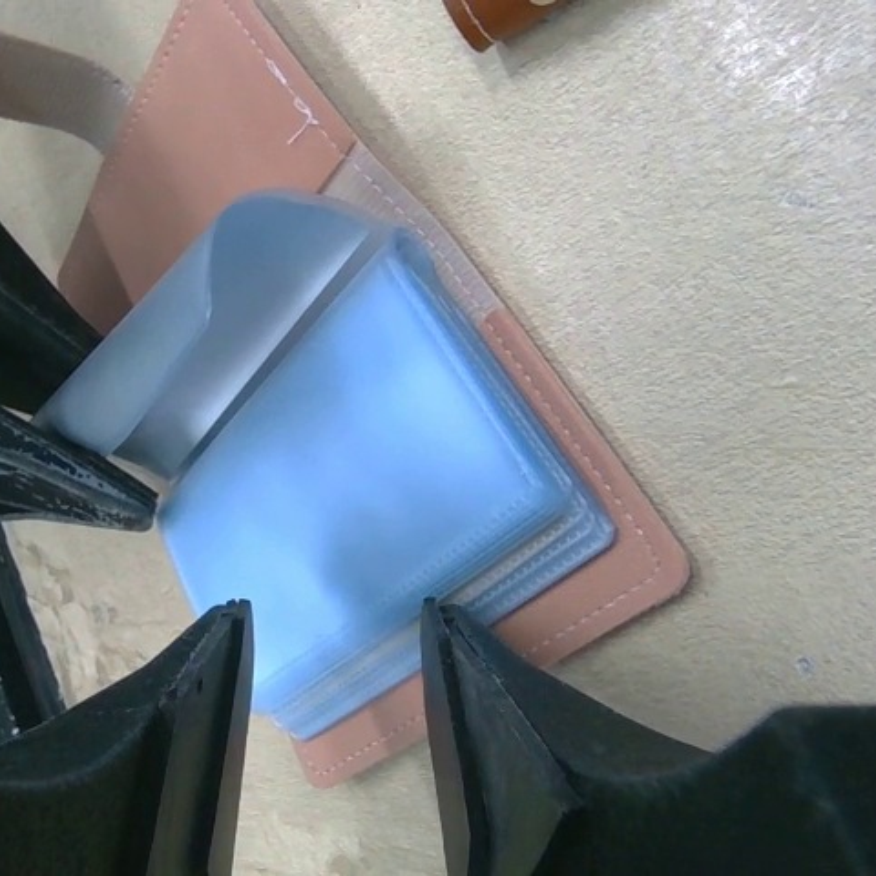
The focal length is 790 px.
<question>From this vantage point, how far off is the light-blue credit cards at column 364, row 477?</question>
<answer>From the lens, the light-blue credit cards at column 364, row 477 is about 0.154 m away.</answer>
<question>Is the gripper pointing at the light-blue credit cards at column 364, row 477 tightly enough, meaning within 0.045 m?</question>
<answer>Yes.</answer>
